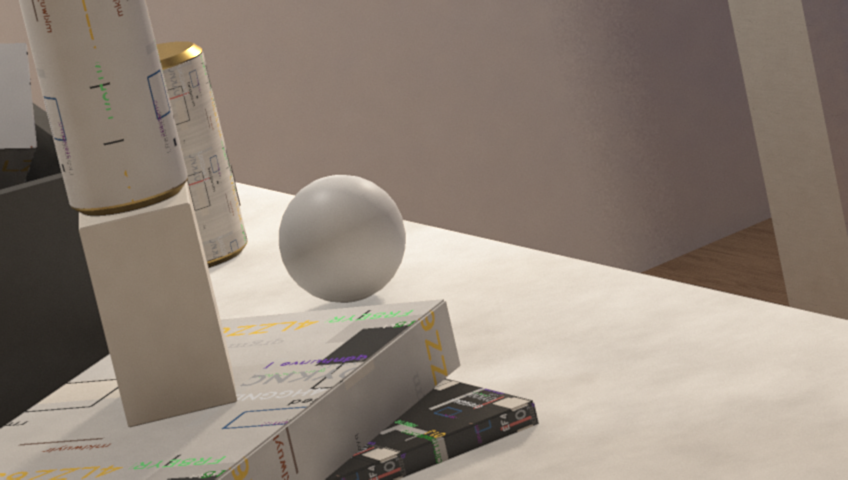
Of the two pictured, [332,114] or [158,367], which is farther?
[332,114]

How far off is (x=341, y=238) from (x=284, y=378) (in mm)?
255

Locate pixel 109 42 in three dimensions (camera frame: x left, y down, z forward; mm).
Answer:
(135, -85, 1520)

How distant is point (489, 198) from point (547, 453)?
3.74 meters

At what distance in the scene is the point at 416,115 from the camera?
517.9 centimetres

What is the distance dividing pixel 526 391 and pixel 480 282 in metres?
0.22

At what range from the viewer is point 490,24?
5249mm

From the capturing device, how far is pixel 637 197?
17.839 ft

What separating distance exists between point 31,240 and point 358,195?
189mm

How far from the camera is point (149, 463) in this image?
149.1 cm

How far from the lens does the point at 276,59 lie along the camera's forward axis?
5.03 metres

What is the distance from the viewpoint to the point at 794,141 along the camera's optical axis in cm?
397.8

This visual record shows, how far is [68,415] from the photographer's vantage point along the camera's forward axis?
1.59m

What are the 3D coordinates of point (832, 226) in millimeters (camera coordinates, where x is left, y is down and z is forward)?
(-456, -15, 3962)

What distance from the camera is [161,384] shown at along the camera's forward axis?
1548mm

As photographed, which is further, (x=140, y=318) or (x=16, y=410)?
(x=16, y=410)

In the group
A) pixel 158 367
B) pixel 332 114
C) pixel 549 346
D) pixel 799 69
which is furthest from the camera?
pixel 332 114
